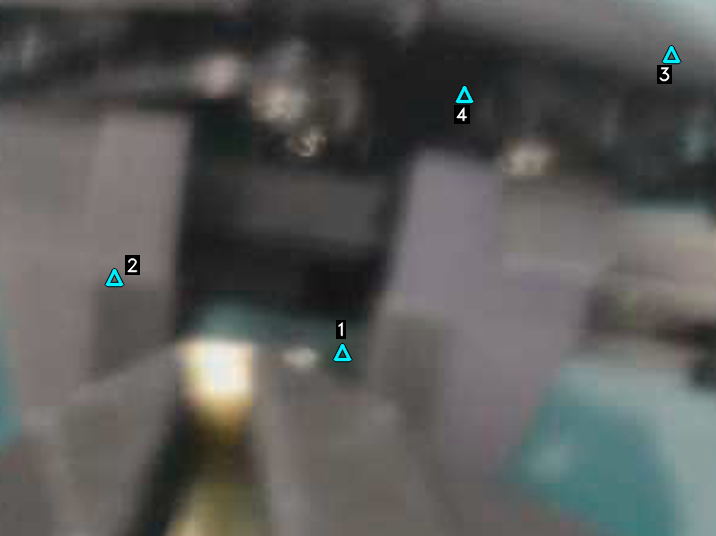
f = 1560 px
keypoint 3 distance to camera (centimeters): 22
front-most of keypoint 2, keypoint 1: keypoint 2
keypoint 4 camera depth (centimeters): 23
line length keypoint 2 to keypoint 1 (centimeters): 7
